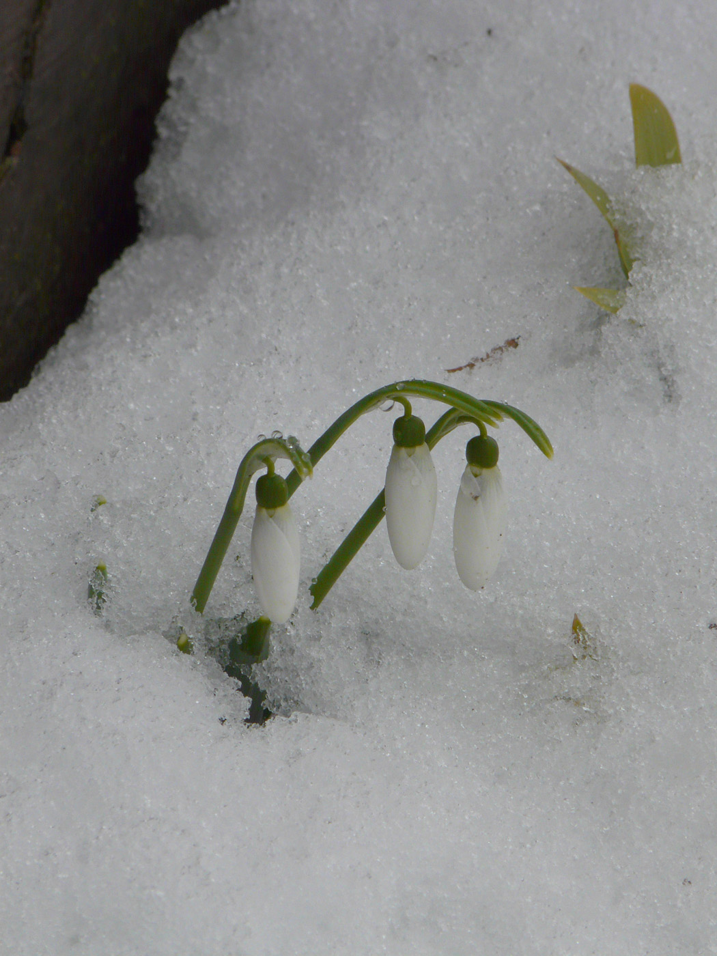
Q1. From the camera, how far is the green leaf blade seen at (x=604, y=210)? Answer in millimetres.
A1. 280 mm or so.

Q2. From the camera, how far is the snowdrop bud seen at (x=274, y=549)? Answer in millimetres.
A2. 200 mm or so.

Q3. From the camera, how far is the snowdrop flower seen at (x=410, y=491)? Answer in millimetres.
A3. 202 mm or so.

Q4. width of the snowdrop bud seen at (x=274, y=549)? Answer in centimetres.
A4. About 0.7 cm across.

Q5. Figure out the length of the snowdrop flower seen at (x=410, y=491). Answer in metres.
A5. Somewhere around 0.023 m.

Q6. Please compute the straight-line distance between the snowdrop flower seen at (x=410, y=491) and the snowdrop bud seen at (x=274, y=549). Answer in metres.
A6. Around 0.022 m, point to point.

